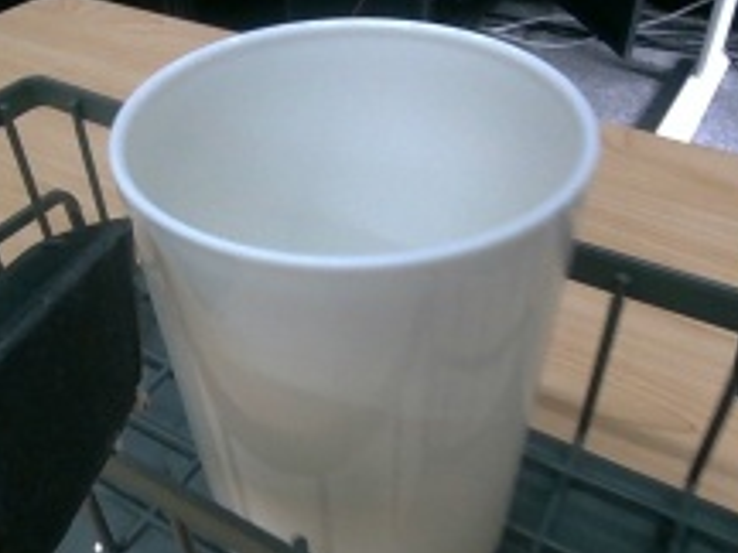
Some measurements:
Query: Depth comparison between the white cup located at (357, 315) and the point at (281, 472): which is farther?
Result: the point at (281, 472)
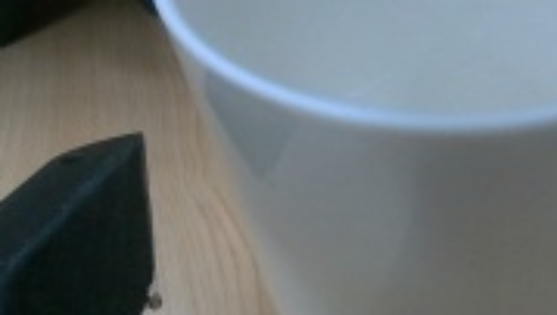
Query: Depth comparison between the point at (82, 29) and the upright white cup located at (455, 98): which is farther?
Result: the point at (82, 29)
